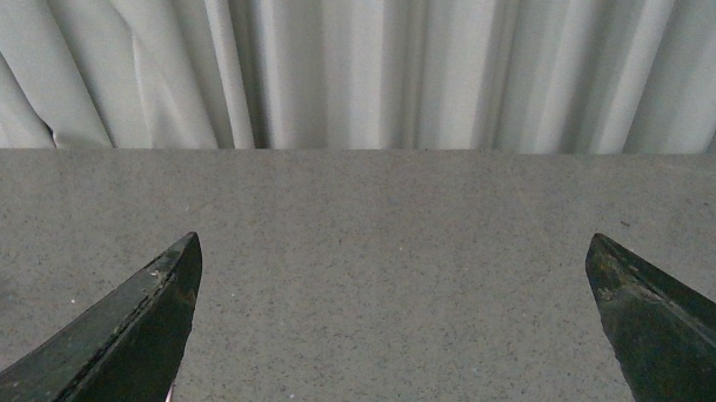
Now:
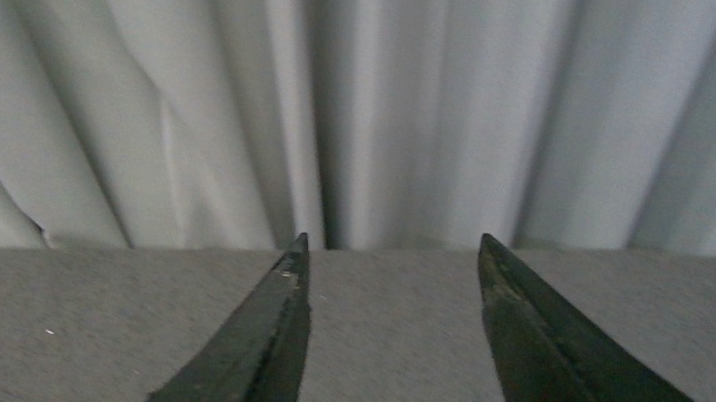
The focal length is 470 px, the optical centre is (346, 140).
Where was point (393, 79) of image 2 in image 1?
[288, 16]
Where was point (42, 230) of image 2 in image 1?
[52, 132]
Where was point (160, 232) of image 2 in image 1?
[136, 136]
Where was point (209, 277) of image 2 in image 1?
[169, 162]
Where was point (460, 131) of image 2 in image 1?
[345, 57]
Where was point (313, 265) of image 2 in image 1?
[243, 155]
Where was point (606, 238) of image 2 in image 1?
[459, 138]
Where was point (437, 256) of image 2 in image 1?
[334, 150]
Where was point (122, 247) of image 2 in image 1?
[109, 147]
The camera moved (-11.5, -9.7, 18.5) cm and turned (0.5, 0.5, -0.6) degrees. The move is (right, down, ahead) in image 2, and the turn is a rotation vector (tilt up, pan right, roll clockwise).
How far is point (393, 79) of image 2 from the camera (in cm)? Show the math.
Match in image 1: (288, 16)
Lens distortion: small
Without the rotation = (288, 16) rotated by (-0.5, -0.5, 0.6) degrees = (285, 20)
Parallax in x = 285 - 393 = -108 px
Pixels from centre = 285 - 346 = -61 px
Depth = (focal length * move right - pixels from centre * move ahead) / parallax = (470 * (-11.5) - (-61) * 18.5) / (-108) = (-5405 - (-1128.5)) / (-108) = -4276.5 / (-108) = 39.6 cm
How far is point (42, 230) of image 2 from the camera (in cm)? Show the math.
Match in image 1: (52, 132)
Lens distortion: small
Without the rotation = (52, 132) rotated by (-0.5, -0.5, 0.6) degrees = (46, 133)
Parallax in y = 133 - 230 = -97 px
Pixels from centre = 133 - 140 = -7 px
Depth = (focal length * move down - pixels from centre * move ahead) / parallax = (470 * (-9.7) - (-7) * 18.5) / (-97) = (-4559 - (-129.5)) / (-97) = -4429.5 / (-97) = 45.7 cm
